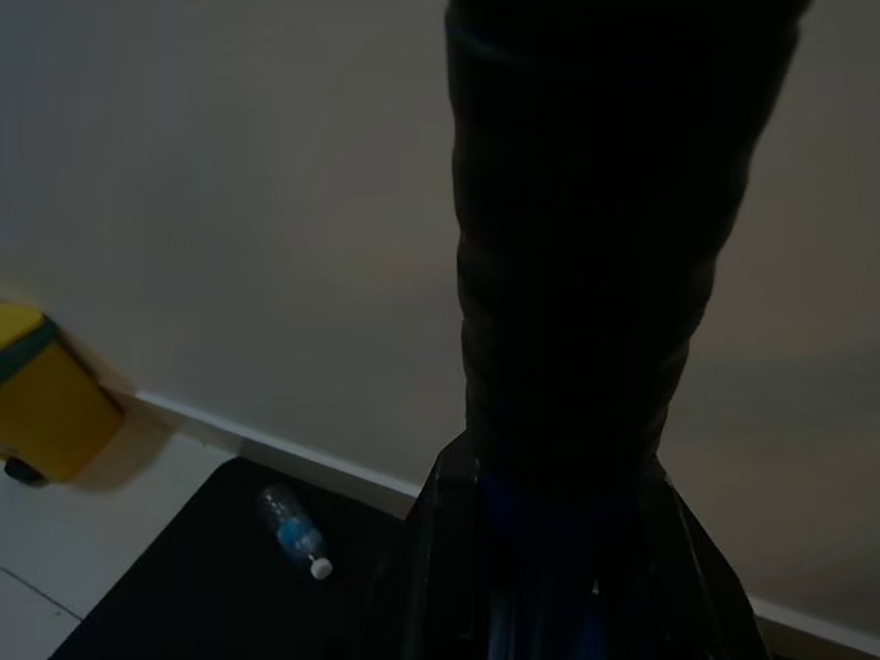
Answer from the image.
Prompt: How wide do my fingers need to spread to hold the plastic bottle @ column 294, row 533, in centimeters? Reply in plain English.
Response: The plastic bottle @ column 294, row 533 is approximately 5.7 cm in width.

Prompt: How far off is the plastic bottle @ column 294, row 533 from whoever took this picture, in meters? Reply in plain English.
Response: The plastic bottle @ column 294, row 533 lies at roughly 0.948 m from the camera.

